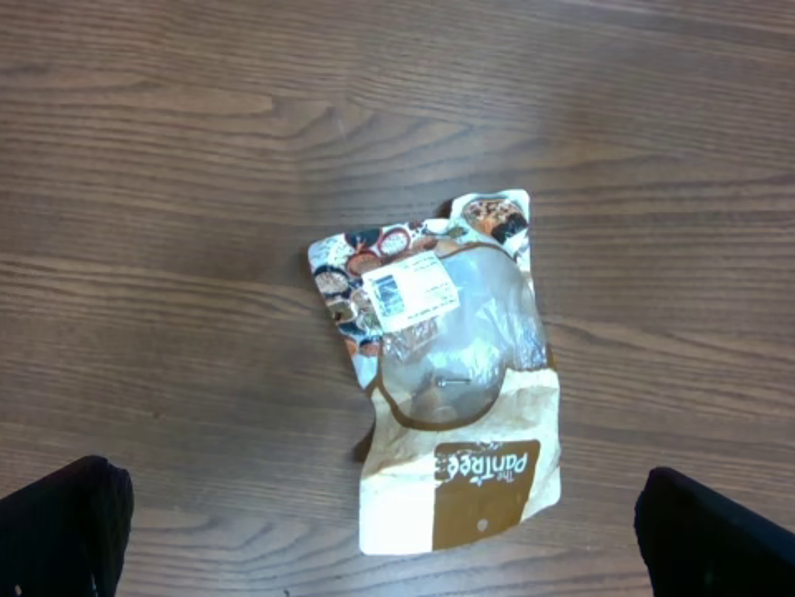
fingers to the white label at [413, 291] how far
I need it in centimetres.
22.6
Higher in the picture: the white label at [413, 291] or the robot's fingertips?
the white label at [413, 291]
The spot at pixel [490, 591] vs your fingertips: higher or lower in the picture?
lower
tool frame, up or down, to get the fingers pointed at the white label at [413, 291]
down
